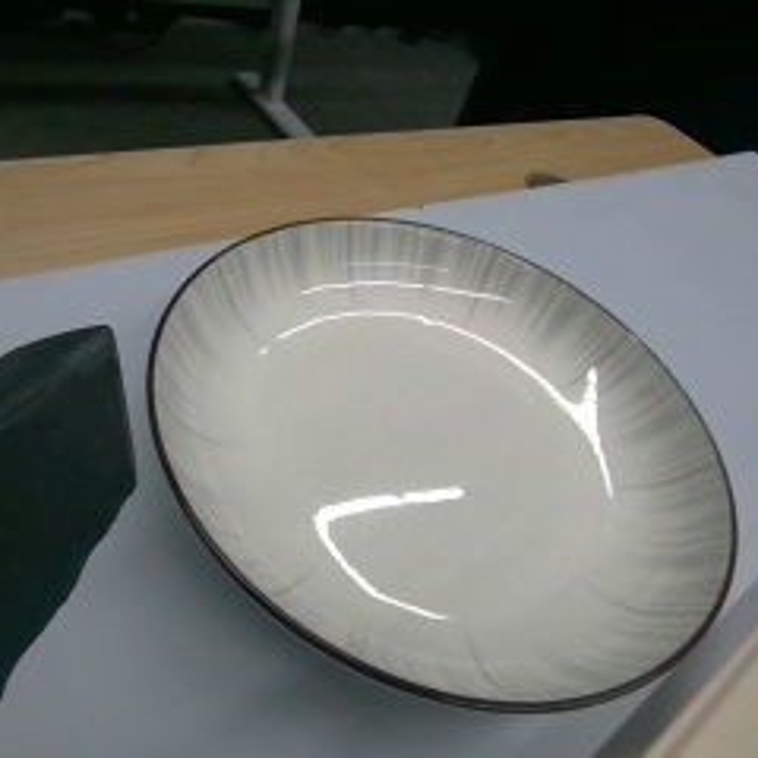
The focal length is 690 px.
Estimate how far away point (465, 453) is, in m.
0.238
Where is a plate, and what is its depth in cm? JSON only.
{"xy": [440, 459], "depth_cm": 23.3}
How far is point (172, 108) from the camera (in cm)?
166.3
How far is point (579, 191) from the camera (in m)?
0.422
